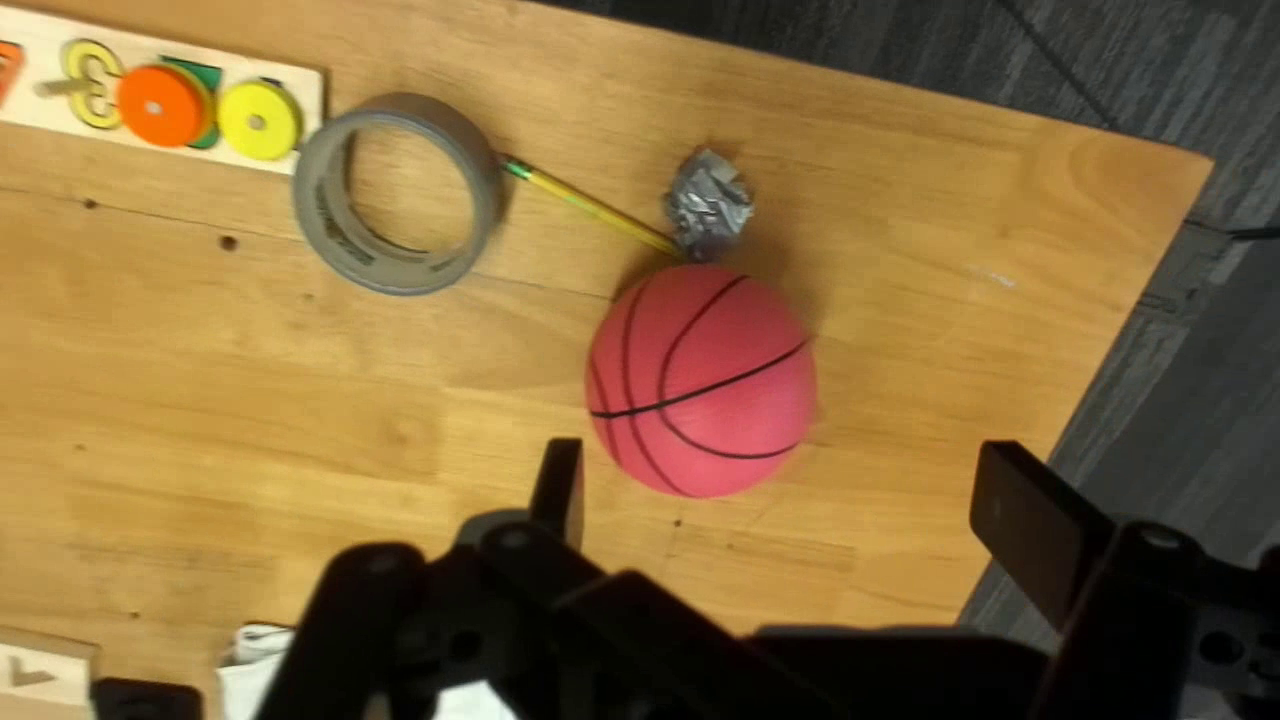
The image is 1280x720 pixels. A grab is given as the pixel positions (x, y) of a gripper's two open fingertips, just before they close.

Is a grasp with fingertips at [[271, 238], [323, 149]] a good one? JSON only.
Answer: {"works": false, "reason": "finger_hits_object"}

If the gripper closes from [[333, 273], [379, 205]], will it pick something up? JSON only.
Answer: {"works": true}

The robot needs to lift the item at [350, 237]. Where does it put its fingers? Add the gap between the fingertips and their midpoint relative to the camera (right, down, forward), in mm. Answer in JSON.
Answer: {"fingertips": [[445, 164], [473, 110]], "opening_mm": 31, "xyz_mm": [-90, -112, 361]}

